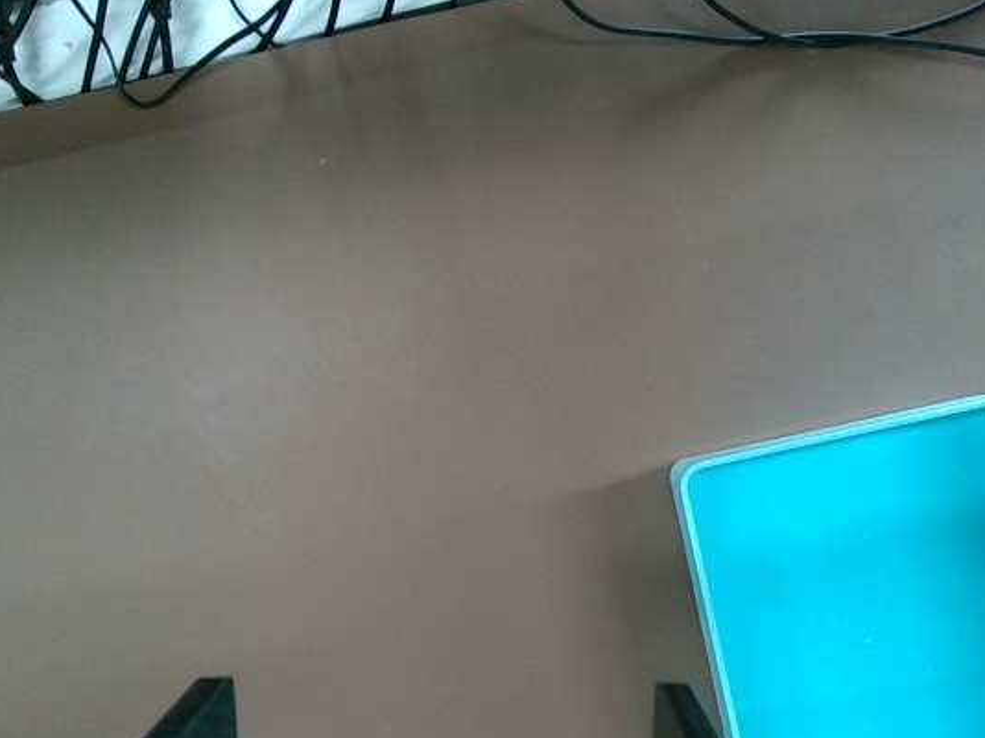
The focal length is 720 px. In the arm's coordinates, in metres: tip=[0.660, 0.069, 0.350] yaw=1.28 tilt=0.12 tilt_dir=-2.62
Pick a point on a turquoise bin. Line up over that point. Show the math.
Turquoise bin: pixel (890, 563)
Spot straight below the gripper: (523, 505)
Gap right in the picture ≈ 0.259 m
Gap up in the picture ≈ -0.043 m
Picture right, in the arm's axes = (cos(yaw), sin(yaw)) = (cos(1.28), sin(1.28)) = (0.287, 0.958)
Picture up, in the arm's axes = (-sin(yaw), cos(yaw)) = (-0.958, 0.287)
Move = gap right * picture right + gap up * picture up = 0.259 * (0.287, 0.958) + (-0.043) * (-0.958, 0.287) = (0.116, 0.236) m
New position = tip + move = (0.660, 0.069) + (0.116, 0.236) = (0.776, 0.305) m
Length of the move = sqrt(0.116^2 + 0.236^2) = 0.263 m
Already lined up (within 0.02 m)? 0.263 >= 0.02, so no
